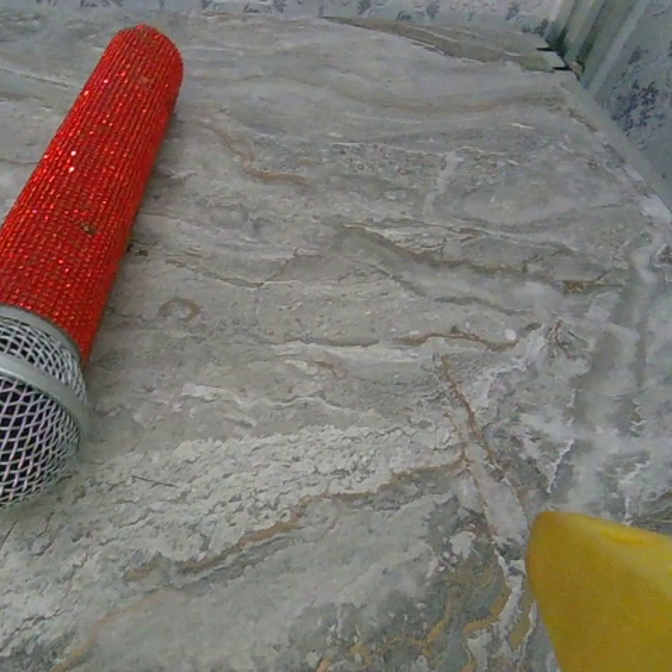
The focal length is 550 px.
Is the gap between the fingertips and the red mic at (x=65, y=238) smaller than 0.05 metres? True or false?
false
